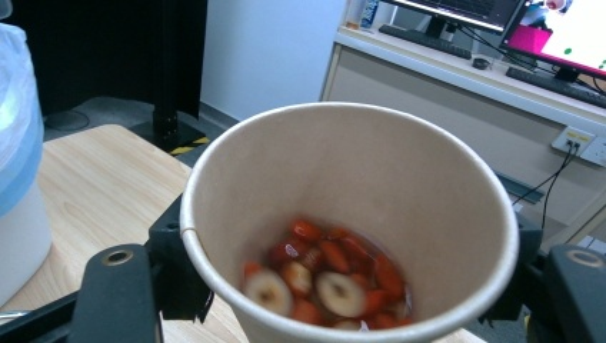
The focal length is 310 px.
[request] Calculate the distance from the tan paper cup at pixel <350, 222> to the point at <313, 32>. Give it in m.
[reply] Approx. 1.41 m
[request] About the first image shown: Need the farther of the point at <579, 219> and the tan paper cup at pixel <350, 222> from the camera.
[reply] The point at <579, 219>
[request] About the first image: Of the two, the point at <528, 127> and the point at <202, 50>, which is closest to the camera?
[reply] The point at <528, 127>
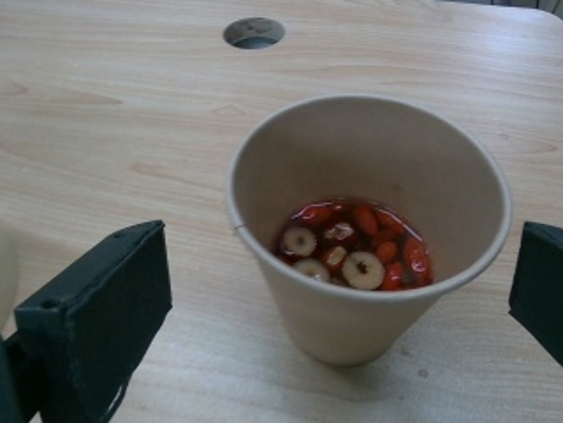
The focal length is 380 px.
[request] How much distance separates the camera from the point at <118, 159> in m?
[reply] Approx. 0.23 m
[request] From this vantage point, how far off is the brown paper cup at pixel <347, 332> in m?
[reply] Approx. 0.11 m
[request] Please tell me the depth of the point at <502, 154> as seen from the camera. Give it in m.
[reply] Approx. 0.22 m
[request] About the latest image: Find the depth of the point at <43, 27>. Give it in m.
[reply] Approx. 0.33 m
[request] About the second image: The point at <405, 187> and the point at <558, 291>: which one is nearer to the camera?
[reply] The point at <558, 291>
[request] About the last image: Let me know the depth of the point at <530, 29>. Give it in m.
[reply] Approx. 0.30 m
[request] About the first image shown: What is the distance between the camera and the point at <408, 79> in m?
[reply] Approx. 1.27 m
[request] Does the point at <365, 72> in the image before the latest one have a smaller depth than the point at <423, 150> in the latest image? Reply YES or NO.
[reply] NO
